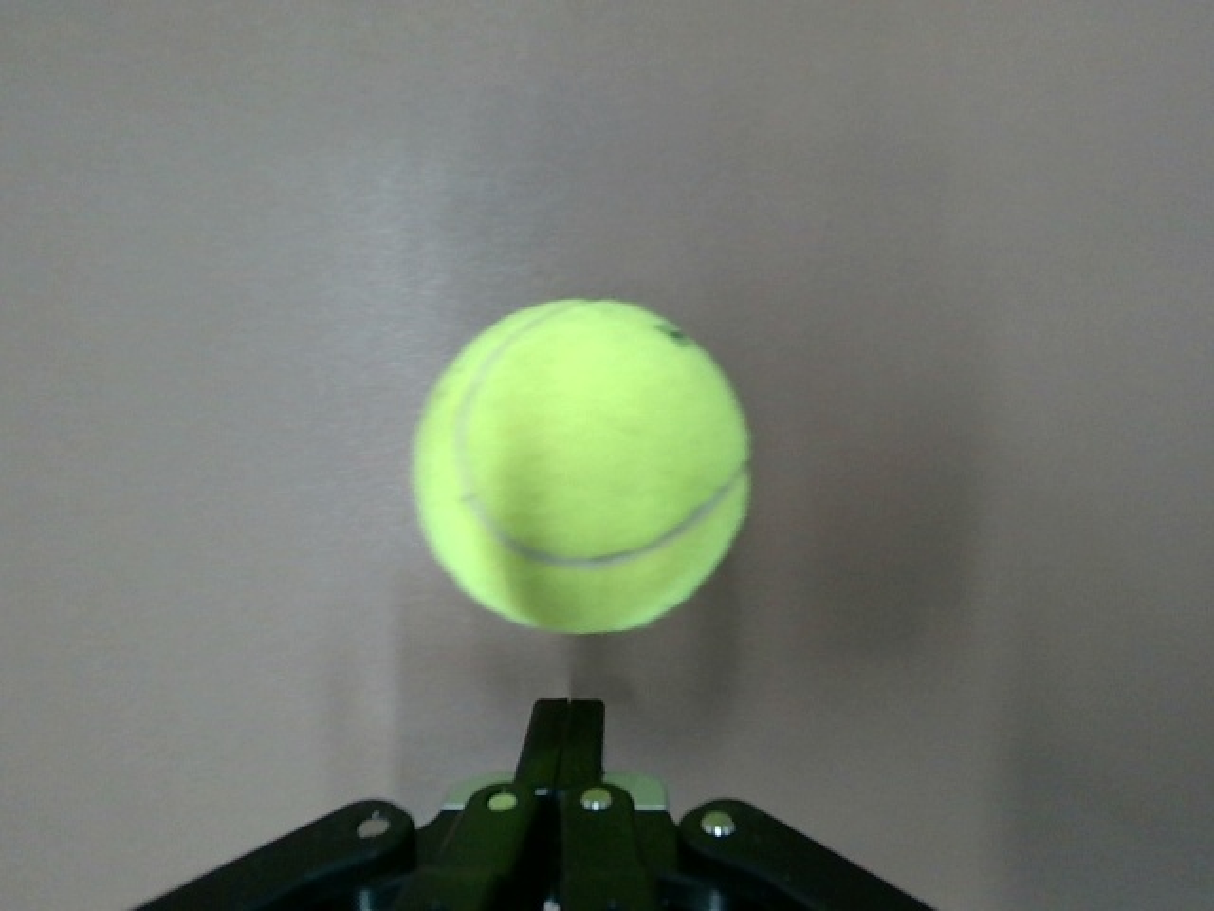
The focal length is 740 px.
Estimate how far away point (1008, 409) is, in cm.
17.8
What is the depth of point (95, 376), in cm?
16.9
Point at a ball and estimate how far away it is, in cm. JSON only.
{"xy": [585, 465], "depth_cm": 12.3}
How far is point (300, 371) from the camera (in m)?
0.171
